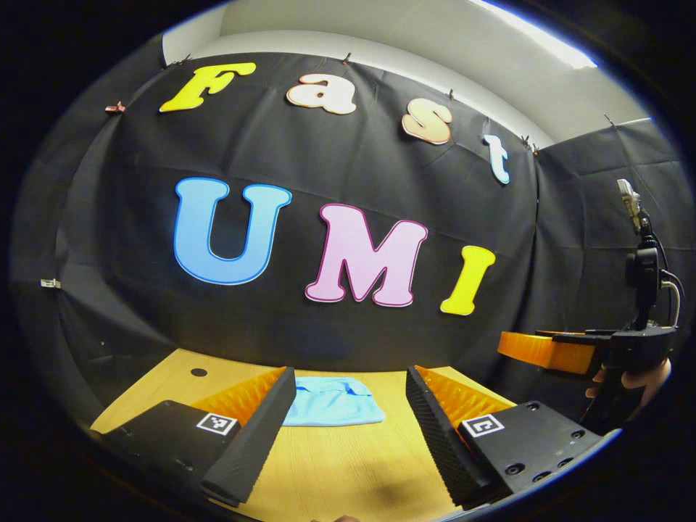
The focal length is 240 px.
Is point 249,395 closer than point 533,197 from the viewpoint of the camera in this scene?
Yes

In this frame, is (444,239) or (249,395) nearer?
(249,395)

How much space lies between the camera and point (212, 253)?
1.749ft

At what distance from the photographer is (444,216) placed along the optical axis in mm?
720

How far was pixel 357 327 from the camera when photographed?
0.668 m

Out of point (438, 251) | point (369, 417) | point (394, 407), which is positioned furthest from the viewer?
point (438, 251)

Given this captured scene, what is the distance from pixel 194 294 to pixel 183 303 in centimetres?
5.6

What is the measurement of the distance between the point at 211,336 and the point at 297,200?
521 mm

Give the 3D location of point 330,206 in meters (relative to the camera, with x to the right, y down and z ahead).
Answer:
(-0.049, -0.171, 0.620)

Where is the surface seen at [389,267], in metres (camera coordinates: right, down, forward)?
(0.122, 0.020, 0.671)

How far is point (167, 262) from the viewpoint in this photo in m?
0.499

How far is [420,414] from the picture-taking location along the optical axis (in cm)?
9.3

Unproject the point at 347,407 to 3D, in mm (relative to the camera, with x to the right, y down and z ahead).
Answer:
(-3, 436, 494)

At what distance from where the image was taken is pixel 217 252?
21.15 inches

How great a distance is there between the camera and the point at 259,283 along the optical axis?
58.1 centimetres

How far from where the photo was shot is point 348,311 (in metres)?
0.653

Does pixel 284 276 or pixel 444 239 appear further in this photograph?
pixel 444 239

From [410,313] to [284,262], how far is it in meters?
0.430

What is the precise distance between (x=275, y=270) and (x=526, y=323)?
990mm

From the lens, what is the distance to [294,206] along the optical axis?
59.5 centimetres

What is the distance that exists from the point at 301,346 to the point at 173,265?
45.9cm

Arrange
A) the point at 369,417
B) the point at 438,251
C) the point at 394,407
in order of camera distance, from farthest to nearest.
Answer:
the point at 438,251, the point at 394,407, the point at 369,417

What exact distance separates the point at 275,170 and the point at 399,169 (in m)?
0.381
